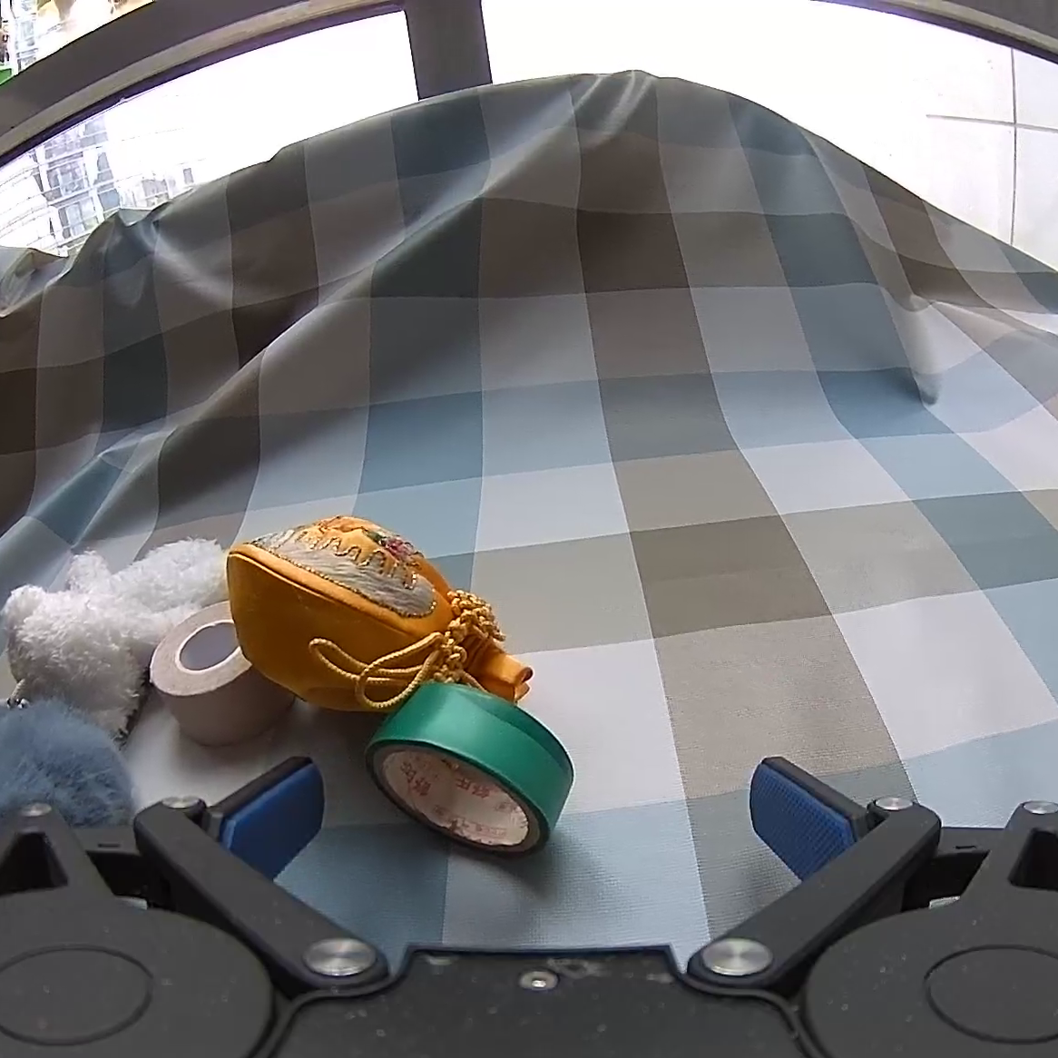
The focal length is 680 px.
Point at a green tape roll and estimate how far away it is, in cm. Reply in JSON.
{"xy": [461, 755], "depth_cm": 13.5}
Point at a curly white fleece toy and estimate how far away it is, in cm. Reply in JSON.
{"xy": [83, 641], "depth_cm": 19.2}
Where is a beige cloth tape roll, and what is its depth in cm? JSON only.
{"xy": [219, 698], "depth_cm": 19.0}
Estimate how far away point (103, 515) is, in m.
0.331
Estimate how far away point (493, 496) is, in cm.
30.2
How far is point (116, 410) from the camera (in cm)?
40.9
